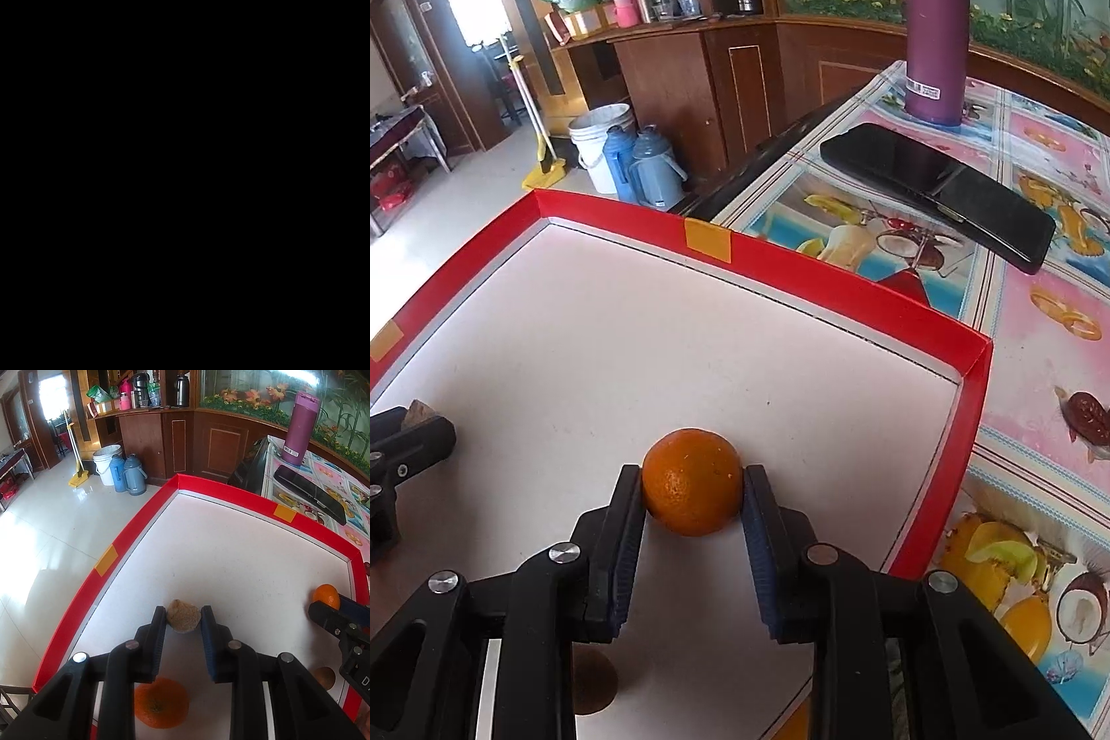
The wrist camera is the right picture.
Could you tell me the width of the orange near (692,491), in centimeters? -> 2.8 cm
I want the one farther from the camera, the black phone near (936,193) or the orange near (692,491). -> the black phone
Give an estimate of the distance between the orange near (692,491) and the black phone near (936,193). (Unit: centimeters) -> 23.1 cm
